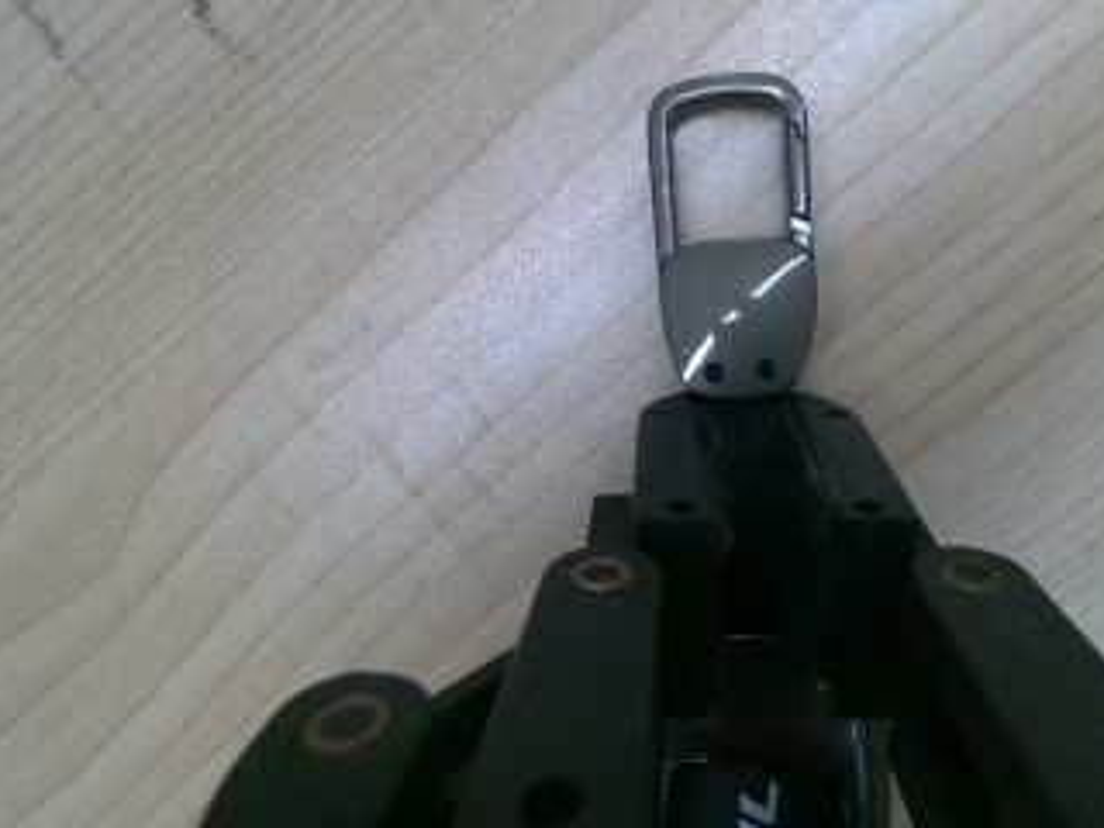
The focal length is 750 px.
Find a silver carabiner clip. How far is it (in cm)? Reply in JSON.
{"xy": [740, 284], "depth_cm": 8.3}
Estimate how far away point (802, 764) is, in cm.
8.3
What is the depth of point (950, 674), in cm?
6.3
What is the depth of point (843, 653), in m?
0.078
